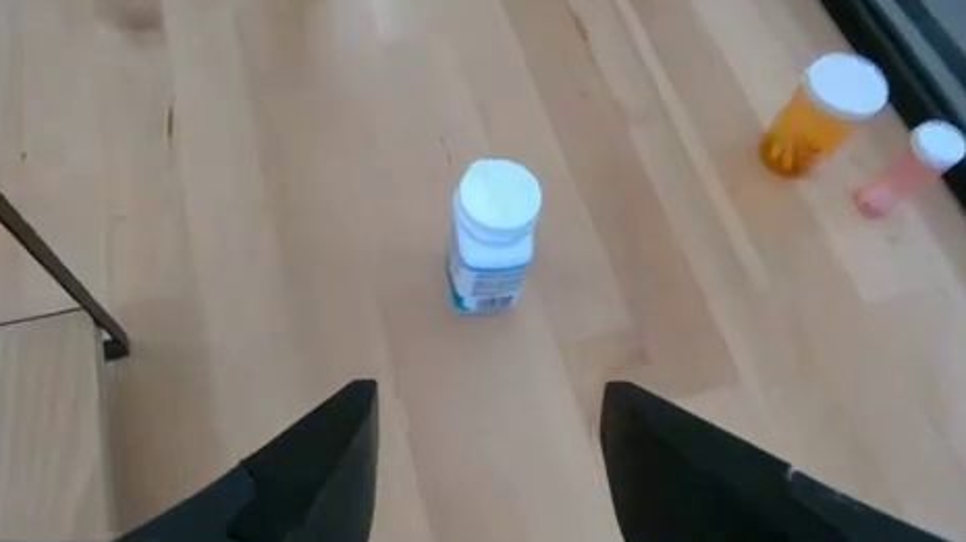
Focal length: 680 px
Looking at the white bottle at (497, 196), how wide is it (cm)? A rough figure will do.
4 cm
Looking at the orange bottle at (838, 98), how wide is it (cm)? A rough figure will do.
4 cm
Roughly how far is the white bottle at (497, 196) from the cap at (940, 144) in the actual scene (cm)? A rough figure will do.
26 cm
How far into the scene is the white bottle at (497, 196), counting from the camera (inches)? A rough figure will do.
12 in
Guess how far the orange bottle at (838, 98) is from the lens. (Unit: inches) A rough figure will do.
15 in
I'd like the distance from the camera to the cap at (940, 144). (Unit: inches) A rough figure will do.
15 in
